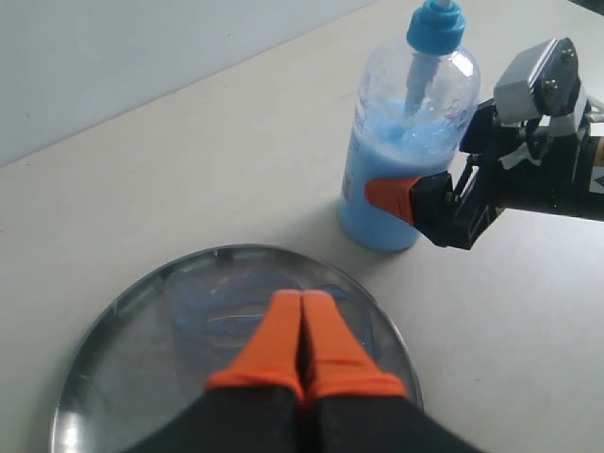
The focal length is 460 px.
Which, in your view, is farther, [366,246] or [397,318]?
[366,246]

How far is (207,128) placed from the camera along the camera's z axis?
54.1 centimetres

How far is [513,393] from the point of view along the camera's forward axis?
0.36m

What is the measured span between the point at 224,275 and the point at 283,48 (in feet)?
1.19

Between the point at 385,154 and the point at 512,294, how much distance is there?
0.19 metres

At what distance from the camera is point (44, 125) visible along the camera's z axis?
0.49 m

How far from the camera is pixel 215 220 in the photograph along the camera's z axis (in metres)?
0.46

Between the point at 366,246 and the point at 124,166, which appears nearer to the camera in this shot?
the point at 366,246

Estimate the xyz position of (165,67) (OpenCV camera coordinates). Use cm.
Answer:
(-15.7, -16.0, 54.4)

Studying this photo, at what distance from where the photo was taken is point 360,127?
34.3 cm

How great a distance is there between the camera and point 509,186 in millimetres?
298

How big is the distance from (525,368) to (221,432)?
0.38 metres

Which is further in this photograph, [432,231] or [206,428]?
[432,231]

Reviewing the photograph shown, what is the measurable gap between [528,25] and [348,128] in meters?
0.37

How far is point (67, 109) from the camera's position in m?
0.50

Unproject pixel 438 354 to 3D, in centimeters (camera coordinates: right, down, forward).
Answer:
(11.1, 12.1, 37.8)

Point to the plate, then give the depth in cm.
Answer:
[105, 378], 35.5 cm

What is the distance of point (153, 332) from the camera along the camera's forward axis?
1.247 feet
